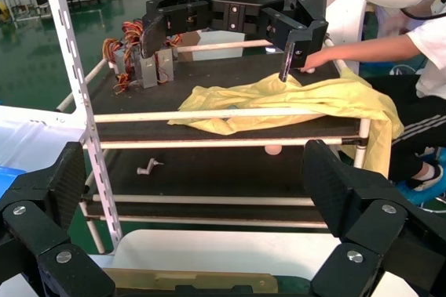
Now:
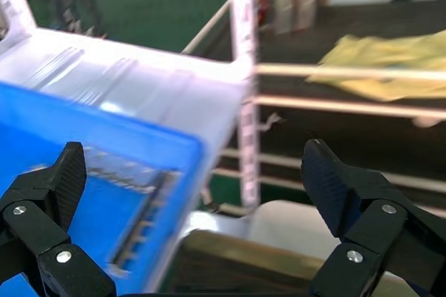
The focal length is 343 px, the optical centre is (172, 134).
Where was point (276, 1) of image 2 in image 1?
[139, 60]
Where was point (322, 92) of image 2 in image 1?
[180, 133]
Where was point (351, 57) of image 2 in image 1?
[200, 103]
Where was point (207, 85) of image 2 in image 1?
[53, 132]
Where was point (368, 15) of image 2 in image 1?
[216, 68]
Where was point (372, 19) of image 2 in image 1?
[219, 71]
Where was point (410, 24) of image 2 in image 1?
[245, 75]
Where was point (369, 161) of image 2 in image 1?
[233, 189]
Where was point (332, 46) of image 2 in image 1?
[188, 95]
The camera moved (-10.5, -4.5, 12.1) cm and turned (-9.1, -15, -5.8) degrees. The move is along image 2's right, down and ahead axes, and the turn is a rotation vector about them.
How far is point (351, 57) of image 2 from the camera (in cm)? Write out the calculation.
In image 1: (200, 103)
Lens distortion: small
With the camera's turn undone = (200, 103) rotated by (9.1, 15, 5.8) degrees = (303, 51)
Disparity in x = 303 − 351 = -48 px
Pixels from centre = 303 − 172 = 131 px
Depth = (focal length × move right − pixels from centre × move ahead) ÷ disparity = (343 × (-10.5) − 131 × 12.1) ÷ (-48) = (-3601.5 − 1585.1) ÷ (-48) = -5186.6 ÷ (-48) = 108.1 cm
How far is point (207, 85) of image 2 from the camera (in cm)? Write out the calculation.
In image 1: (53, 132)
Lens distortion: small
With the camera's turn undone = (53, 132) rotated by (9.1, 15, 5.8) degrees = (150, 71)
Disparity in x = 150 − 207 = -57 px
Pixels from centre = 150 − 172 = -22 px
Depth = (focal length × move right − pixels from centre × move ahead) ÷ disparity = (343 × (-10.5) − (-22) × 12.1) ÷ (-57) = (-3601.5 − (-266.2)) ÷ (-57) = -3335.3 ÷ (-57) = 58.5 cm
